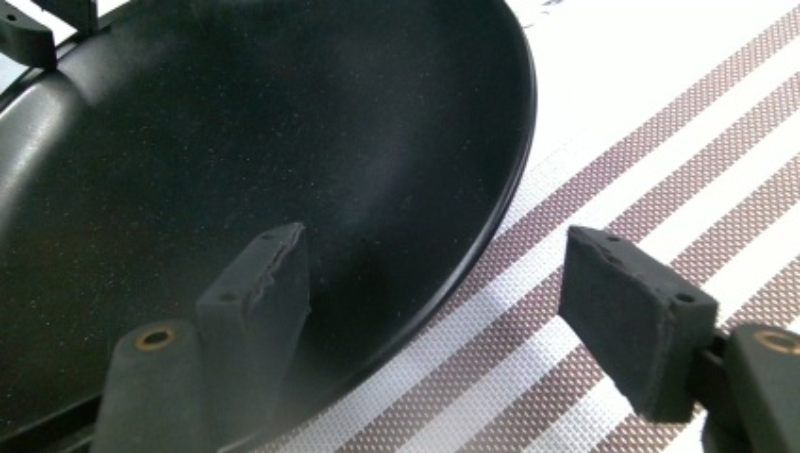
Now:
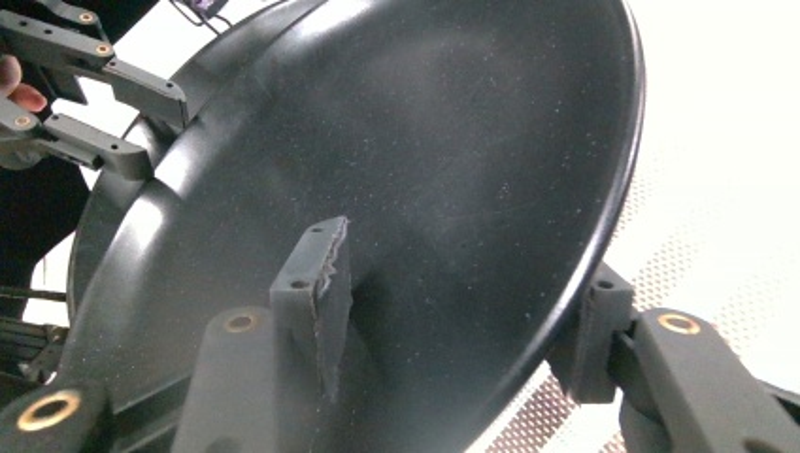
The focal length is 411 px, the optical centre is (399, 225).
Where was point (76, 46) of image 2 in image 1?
out of view
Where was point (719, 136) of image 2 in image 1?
[680, 223]
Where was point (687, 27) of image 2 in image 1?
[669, 110]
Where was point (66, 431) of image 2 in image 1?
on the gripper
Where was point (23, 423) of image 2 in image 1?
on the gripper
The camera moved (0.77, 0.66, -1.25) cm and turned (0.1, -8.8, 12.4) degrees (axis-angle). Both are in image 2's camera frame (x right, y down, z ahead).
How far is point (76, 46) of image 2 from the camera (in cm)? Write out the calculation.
Same point in image 1: out of view, so can't triangulate
Depth by eye: about 19.9 cm
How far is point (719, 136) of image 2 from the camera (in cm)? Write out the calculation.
Same point in image 1: (680, 223)
Lens distortion: small
With the camera's turn undone = (680, 223) rotated by (-0.1, 8.8, -12.4) degrees = (776, 148)
Disparity in x = 776 - 719 = 57 px
Pixels from centre = 776 - 399 = 377 px
Depth = (focal length * move right - pixels from centre * move ahead) / disparity = (411 * 0.77 - 377 * (-1.25)) / 57 = (316.47 - (-471.25)) / 57 = 787.72 / 57 = 13.8 cm
